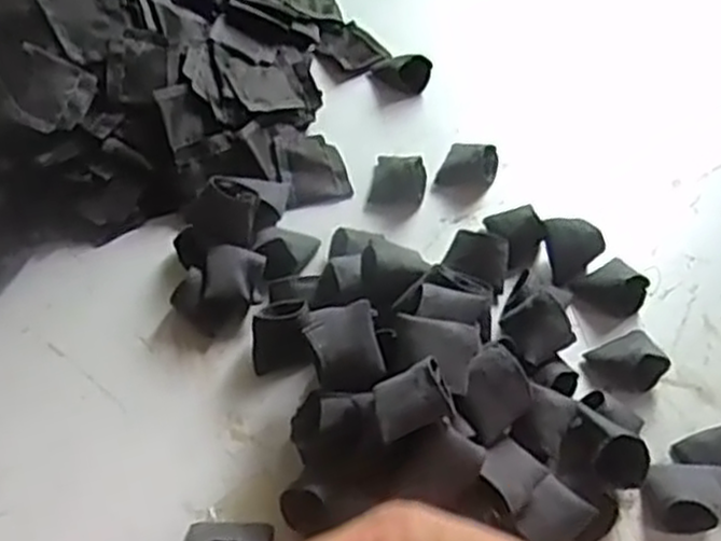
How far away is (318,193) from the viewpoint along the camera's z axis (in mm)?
575

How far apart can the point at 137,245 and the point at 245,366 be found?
11.6 cm

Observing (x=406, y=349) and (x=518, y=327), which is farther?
(x=518, y=327)

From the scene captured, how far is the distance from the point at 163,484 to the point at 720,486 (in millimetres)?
299

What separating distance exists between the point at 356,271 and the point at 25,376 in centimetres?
20.1

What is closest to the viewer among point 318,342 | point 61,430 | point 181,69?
point 318,342

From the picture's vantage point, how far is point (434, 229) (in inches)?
22.40

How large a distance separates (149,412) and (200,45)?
26.5cm

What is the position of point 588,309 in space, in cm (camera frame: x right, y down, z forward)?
(14.5, 2.5, 52.5)

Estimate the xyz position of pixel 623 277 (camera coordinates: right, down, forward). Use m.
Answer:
(0.166, 0.004, 0.522)

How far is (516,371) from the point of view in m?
0.430

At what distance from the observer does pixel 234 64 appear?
595 mm

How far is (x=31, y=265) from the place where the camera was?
1.712 feet

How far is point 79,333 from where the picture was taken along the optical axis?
1.627ft

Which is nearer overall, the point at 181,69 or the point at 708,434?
the point at 708,434

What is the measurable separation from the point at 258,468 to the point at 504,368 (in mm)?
145

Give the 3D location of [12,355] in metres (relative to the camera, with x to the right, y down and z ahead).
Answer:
(-0.204, 0.049, 0.486)

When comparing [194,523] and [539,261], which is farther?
[539,261]

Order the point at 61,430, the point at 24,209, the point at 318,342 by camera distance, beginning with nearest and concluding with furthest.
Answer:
the point at 318,342, the point at 61,430, the point at 24,209

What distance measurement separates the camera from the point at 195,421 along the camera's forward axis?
0.469 m

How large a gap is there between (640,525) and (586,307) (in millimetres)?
140

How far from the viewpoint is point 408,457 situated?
1.276ft

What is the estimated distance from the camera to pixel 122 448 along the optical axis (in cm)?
45.8
